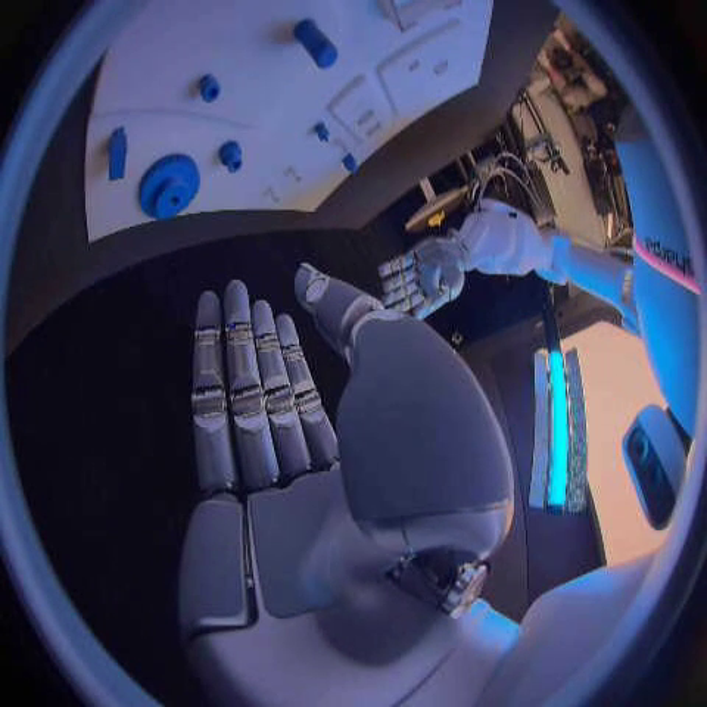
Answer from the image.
Input: Checking: how far is the point at <426, 139> from my camera right now? No need to be exact. Tell me briefly.
Output: That's 31cm.
Input: How far from the point at <436, 202> is the point at <310, 205>? No need to be exact. Tell me briefly.
Output: They're about 139cm apart.
Input: How far would I have to move to get from the point at <426, 139> to the point at <202, 215> in a straight line? No need to be exact. Tell me briefly.
Output: Approximately 44cm.
Input: Distance from the point at <352, 221> to the point at <301, 221>? No need to be exact. Tell me briefly.
Output: Approximately 27cm.
Input: Which one is deeper in the image, the point at <352, 221> or the point at <301, 221>? Tell me briefly.
Output: My answer is the point at <352, 221>.
